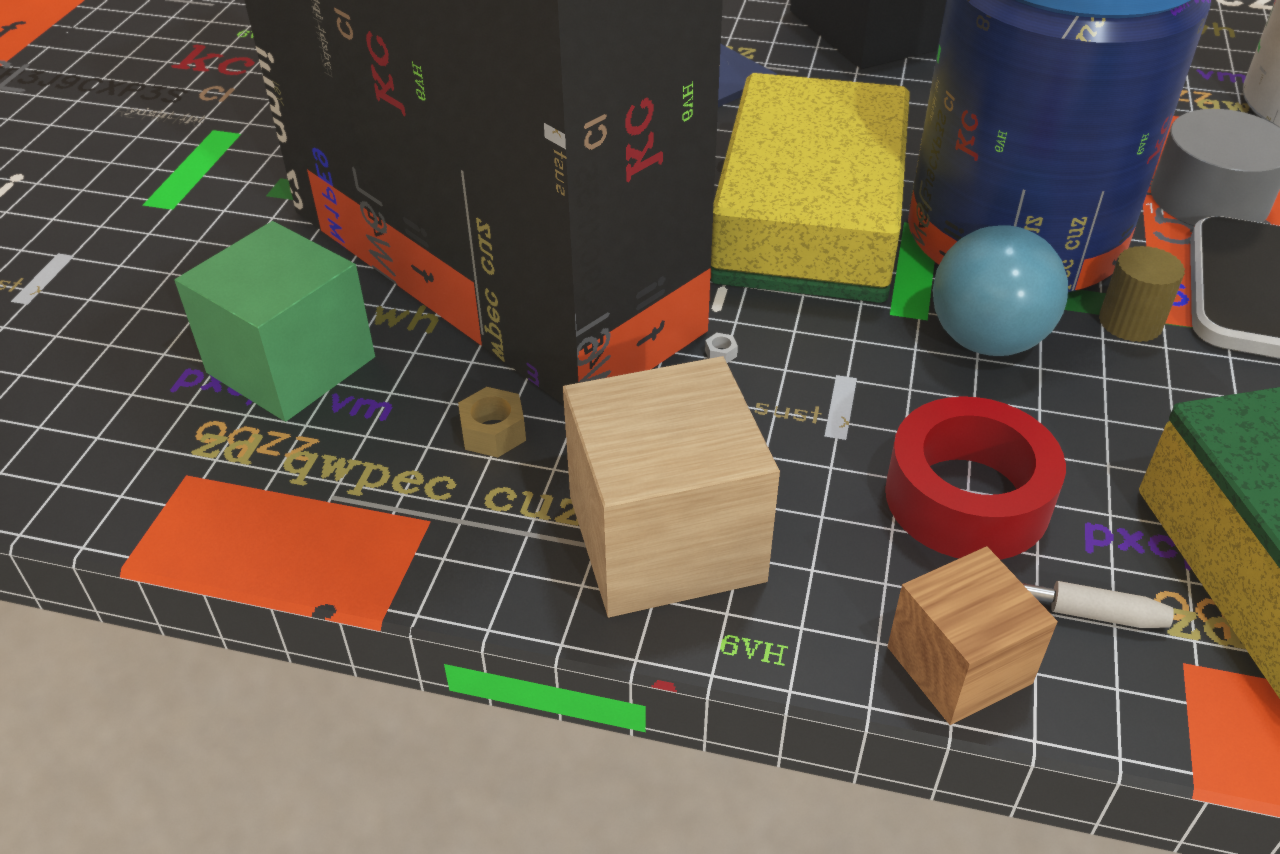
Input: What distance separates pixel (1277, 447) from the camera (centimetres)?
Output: 32.7 cm
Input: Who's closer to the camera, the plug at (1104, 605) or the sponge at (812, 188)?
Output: the plug
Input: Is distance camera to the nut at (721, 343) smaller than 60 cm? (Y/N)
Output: Y
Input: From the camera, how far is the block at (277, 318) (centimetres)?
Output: 36.5 cm
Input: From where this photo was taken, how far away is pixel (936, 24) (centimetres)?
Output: 55.2 cm
